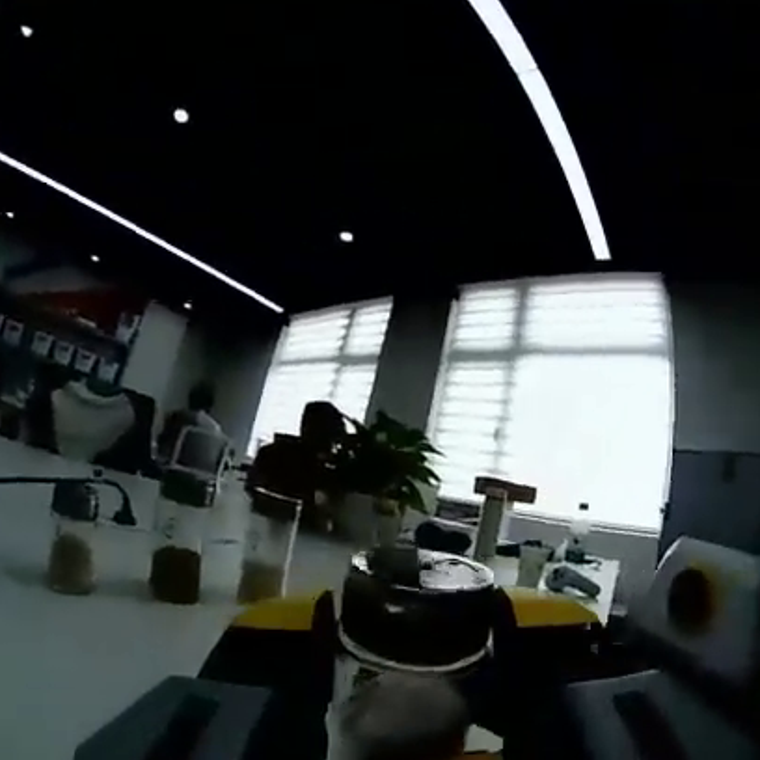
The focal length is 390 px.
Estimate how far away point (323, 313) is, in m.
4.138
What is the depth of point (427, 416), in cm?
294.8
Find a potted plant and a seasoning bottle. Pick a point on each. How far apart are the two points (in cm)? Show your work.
Potted plant: at (386, 475), depth ≈ 102.0 cm
Seasoning bottle: at (174, 580), depth ≈ 28.3 cm
Gap in the image plane ≈ 13.9 cm
Depth gap = 102.0 - 28.3 = 73.7 cm
Total distance = sqrt(gap in the image plane^2 + depth gap^2) = sqrt(13.9^2 + 73.7^2) = 75.0 cm
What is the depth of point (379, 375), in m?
3.354
